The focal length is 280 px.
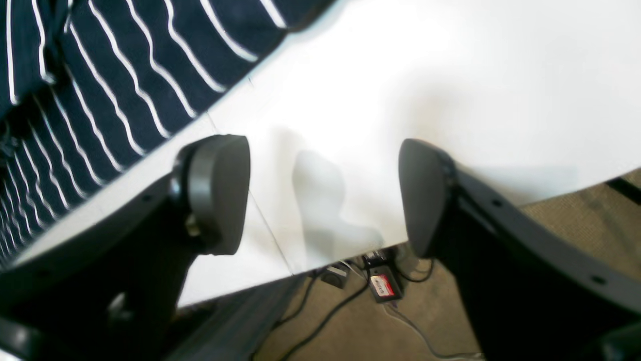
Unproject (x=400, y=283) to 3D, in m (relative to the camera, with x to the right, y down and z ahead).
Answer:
(0.277, 0.361, 0.964)

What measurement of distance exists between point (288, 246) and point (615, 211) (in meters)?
0.967

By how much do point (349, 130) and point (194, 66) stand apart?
99 millimetres

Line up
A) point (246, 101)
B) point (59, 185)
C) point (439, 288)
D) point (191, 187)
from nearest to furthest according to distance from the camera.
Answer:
1. point (191, 187)
2. point (246, 101)
3. point (59, 185)
4. point (439, 288)

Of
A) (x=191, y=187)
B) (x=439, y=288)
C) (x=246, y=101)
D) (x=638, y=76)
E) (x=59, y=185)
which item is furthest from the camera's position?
(x=439, y=288)

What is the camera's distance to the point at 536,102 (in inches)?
4.63

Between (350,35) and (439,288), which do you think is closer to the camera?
(350,35)

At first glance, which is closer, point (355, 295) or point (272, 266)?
point (272, 266)

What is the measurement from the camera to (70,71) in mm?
197

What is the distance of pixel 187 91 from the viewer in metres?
0.168

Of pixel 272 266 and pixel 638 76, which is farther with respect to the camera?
pixel 272 266

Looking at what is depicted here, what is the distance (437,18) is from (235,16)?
10.0 cm

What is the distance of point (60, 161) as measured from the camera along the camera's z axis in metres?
0.228

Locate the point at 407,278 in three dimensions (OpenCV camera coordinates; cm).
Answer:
(30.6, 34.4, 97.2)

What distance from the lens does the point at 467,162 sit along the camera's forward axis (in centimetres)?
13.2

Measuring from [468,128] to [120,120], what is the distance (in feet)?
0.727

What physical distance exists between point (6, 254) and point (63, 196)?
0.552 feet

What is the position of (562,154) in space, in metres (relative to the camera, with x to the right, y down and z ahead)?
(0.106, -0.011, 0.119)

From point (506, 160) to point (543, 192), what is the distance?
2.2 cm

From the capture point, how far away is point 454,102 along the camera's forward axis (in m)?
0.128

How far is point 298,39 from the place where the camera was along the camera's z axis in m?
0.143

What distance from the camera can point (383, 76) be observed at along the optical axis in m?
0.135

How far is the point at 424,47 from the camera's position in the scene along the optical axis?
4.97 inches
